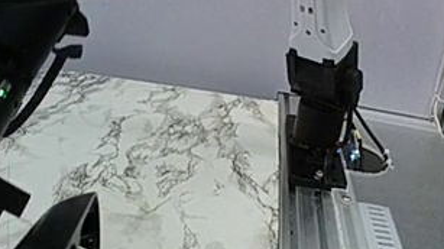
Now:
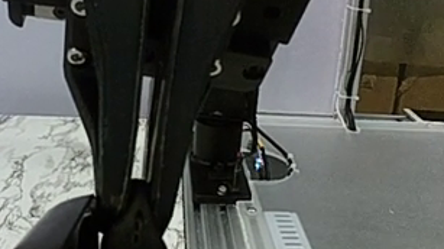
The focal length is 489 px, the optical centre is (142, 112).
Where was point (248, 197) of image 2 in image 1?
[343, 186]
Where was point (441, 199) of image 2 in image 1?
out of view
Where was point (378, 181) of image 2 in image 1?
out of view
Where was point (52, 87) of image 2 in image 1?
[154, 55]
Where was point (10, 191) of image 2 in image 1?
[106, 149]
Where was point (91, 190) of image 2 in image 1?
[188, 158]
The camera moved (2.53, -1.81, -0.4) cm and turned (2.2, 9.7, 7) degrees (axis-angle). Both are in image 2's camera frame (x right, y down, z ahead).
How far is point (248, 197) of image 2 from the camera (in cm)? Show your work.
Match in image 1: (343, 186)
Lens distortion: too large to triangulate
Estimated depth ≈ 55.5 cm
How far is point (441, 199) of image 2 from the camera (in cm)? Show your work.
Match in image 1: out of view, so can't triangulate
Estimated depth ≈ 54.5 cm
